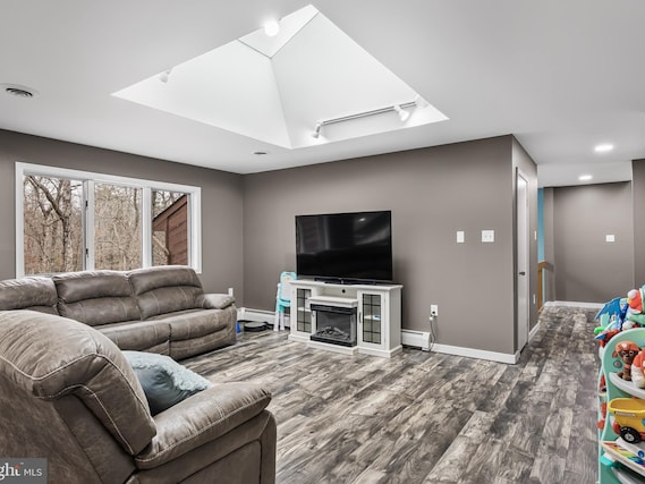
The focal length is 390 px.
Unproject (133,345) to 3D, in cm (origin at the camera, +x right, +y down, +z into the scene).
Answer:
(-179, 98, 375)

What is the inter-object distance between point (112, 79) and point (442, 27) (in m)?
2.18

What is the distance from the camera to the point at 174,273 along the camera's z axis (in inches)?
193

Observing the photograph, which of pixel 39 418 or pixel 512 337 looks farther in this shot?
pixel 512 337

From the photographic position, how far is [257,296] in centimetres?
619

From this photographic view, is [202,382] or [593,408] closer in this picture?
[202,382]

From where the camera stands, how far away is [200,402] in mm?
1458

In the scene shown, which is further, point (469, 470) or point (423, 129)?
point (423, 129)

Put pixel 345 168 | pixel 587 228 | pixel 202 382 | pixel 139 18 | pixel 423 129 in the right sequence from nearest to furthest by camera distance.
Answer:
pixel 202 382 → pixel 139 18 → pixel 423 129 → pixel 345 168 → pixel 587 228

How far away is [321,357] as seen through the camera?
4.30 m

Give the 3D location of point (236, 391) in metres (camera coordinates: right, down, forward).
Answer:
(-0.34, 0.59, 1.55)

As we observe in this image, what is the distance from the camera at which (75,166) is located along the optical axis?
14.3ft

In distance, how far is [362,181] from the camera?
508cm

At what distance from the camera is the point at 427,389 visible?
10.9ft

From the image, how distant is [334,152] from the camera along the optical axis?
15.8 feet

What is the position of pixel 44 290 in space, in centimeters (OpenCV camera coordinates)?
(-259, 45, 370)

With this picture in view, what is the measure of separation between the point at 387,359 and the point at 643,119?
334 centimetres

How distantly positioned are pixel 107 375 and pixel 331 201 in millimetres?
4434

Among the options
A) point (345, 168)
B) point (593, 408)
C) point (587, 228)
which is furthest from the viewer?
point (587, 228)

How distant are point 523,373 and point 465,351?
2.17ft

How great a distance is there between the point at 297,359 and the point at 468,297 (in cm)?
199

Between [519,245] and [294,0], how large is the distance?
375 centimetres

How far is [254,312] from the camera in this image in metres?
6.19
